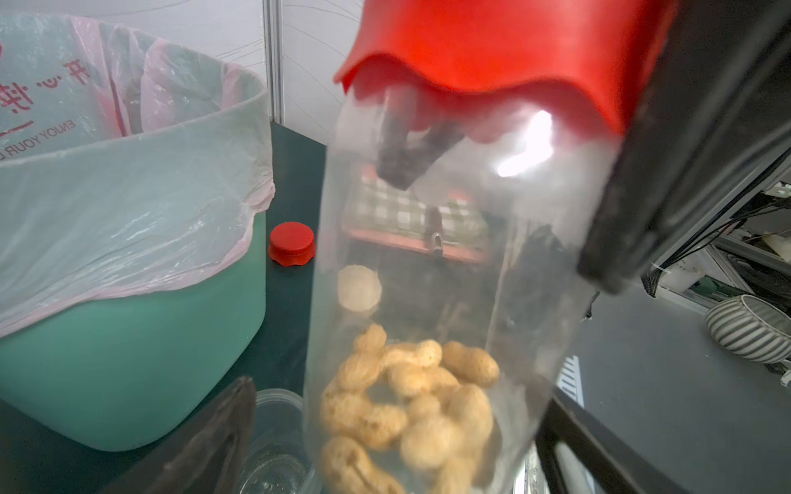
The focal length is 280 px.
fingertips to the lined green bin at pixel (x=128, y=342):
0.173 metres
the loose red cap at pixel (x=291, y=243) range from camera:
0.416 metres
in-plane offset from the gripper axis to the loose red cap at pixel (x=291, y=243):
Left: 0.149 metres, then down: 0.106 metres
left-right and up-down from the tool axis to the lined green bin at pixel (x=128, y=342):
Left: 0.158 metres, then down: 0.039 metres
